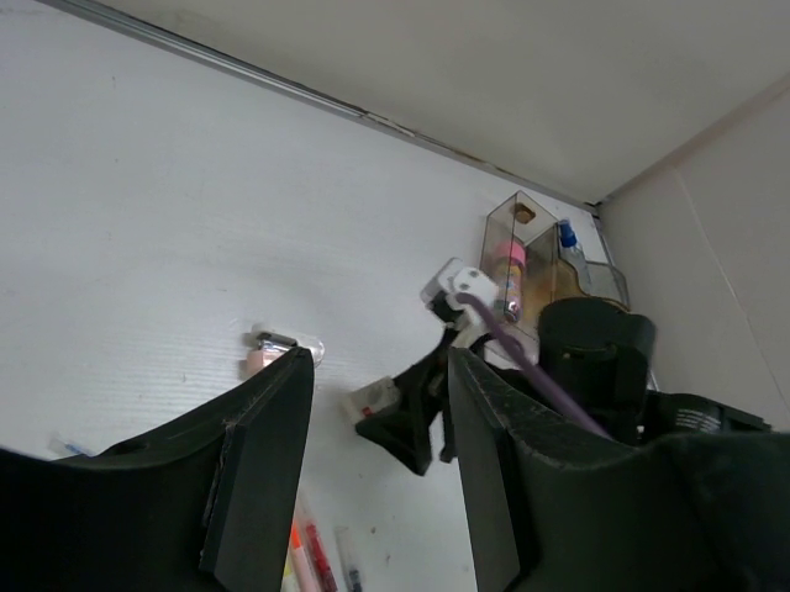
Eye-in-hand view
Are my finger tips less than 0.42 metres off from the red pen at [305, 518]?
Yes.
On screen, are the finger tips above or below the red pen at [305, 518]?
Above.
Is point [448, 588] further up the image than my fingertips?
No.
